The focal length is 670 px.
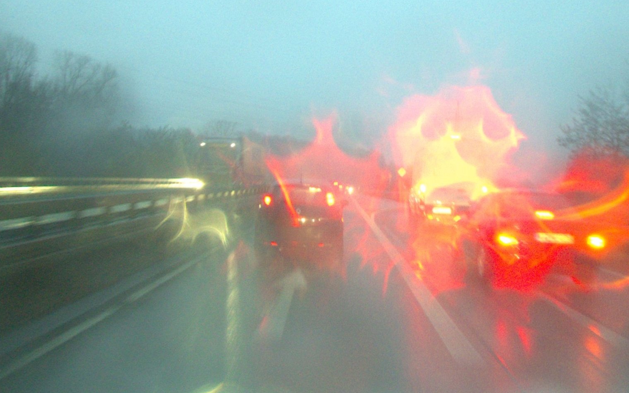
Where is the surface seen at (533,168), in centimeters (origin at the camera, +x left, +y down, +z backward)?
(-295, -36, -889)

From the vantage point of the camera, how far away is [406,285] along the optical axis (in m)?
9.41

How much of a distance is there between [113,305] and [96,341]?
1723mm

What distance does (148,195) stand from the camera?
12.5 m

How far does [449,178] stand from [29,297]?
44.9 feet

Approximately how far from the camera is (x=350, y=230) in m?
11.1

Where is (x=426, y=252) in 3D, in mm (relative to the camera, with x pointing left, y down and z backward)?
(-3180, 1516, -18930)

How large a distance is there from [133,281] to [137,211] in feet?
11.2

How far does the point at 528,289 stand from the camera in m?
8.78

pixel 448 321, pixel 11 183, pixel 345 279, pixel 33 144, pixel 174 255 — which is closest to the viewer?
pixel 448 321

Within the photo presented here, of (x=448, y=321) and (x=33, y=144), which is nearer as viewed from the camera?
(x=448, y=321)

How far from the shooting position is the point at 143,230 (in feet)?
38.6

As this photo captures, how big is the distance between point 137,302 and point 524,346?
16.2 feet

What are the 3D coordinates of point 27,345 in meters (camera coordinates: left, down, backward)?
(2.52, 1.24, -6.00)

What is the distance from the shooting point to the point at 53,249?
319 inches

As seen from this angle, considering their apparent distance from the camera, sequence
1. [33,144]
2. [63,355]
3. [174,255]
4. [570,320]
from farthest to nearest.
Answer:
1. [33,144]
2. [174,255]
3. [570,320]
4. [63,355]

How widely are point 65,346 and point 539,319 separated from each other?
5.83 m

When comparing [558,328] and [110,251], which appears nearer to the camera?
[558,328]

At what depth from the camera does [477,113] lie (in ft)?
61.4

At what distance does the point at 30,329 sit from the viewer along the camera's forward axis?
20.5 feet

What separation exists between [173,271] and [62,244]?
1.96 m

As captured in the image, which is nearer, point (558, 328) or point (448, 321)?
point (448, 321)

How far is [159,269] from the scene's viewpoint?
1040 centimetres
